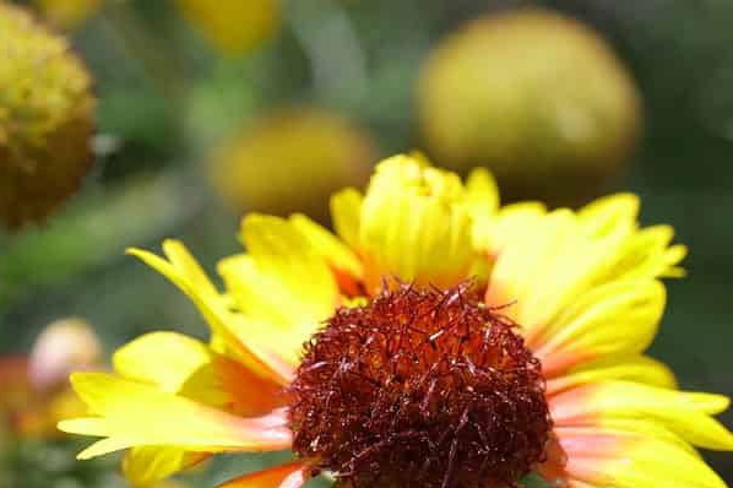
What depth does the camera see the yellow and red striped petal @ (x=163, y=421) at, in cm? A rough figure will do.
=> about 24 cm
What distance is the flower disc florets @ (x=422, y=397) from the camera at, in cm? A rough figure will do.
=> about 24 cm
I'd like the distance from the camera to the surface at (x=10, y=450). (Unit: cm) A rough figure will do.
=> about 33 cm
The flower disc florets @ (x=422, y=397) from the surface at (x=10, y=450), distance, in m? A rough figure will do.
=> about 0.11 m
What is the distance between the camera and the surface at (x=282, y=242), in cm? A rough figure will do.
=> about 26 cm
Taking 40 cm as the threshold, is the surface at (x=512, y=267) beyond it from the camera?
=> no
